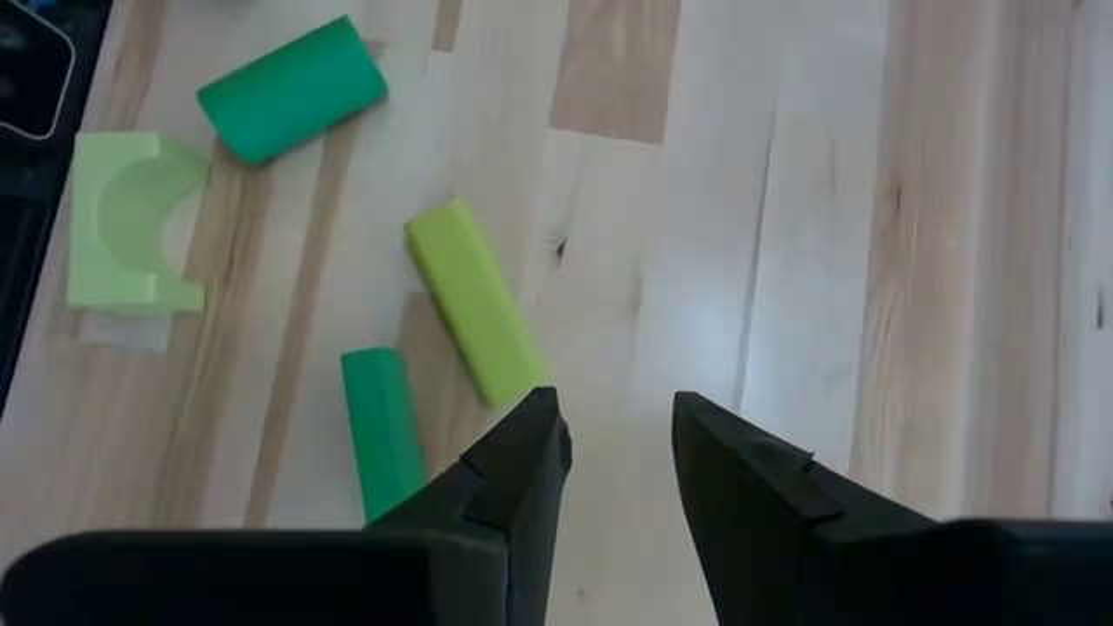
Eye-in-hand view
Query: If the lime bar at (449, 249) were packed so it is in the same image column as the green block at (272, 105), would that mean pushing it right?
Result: No.
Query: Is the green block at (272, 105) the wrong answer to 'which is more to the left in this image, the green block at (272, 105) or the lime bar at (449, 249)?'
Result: No.
